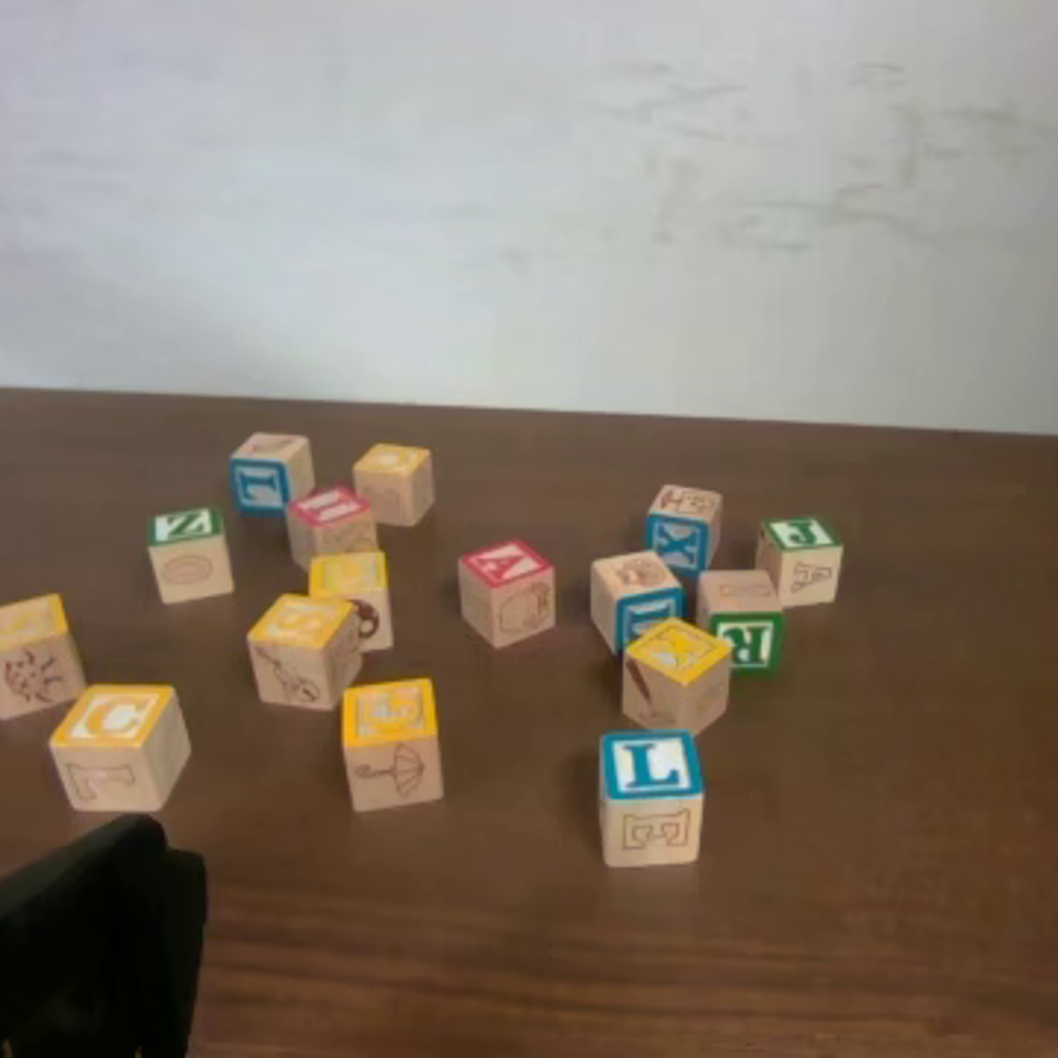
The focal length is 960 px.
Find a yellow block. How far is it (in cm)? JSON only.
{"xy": [389, 715], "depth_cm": 32.4}
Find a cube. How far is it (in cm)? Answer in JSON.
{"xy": [648, 759], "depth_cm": 31.0}
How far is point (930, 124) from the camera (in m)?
0.545
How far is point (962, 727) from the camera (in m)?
0.376
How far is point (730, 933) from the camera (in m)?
0.290
